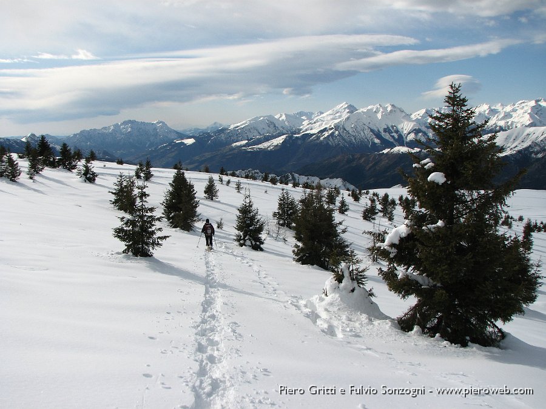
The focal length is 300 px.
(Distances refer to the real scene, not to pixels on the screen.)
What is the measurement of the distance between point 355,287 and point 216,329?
480cm

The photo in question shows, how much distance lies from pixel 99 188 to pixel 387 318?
138 feet

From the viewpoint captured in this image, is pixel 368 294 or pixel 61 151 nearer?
pixel 368 294

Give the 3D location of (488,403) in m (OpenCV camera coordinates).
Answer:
(3.56, 3.29, 5.00)

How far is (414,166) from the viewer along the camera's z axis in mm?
8930

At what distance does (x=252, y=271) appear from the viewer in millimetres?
14430

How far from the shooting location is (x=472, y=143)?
317 inches

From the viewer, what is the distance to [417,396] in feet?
16.5

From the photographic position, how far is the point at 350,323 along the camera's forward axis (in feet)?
28.1

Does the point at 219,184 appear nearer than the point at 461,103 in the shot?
No

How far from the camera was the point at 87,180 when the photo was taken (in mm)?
44406

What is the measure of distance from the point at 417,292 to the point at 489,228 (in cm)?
242

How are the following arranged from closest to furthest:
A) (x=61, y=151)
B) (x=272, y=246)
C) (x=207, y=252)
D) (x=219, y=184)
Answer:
1. (x=207, y=252)
2. (x=272, y=246)
3. (x=61, y=151)
4. (x=219, y=184)

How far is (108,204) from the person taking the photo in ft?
113

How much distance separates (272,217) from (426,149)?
3830cm

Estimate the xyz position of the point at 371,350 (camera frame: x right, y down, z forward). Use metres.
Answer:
(2.26, 3.35, 6.95)

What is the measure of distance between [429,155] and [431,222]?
202 centimetres

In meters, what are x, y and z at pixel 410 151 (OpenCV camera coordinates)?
(4.24, -1.63, 9.35)

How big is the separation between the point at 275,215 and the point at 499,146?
36.9 meters

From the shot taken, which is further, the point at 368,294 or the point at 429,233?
the point at 368,294

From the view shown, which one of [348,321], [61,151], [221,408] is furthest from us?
[61,151]

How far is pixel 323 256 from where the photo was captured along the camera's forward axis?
19781mm

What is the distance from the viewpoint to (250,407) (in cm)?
416
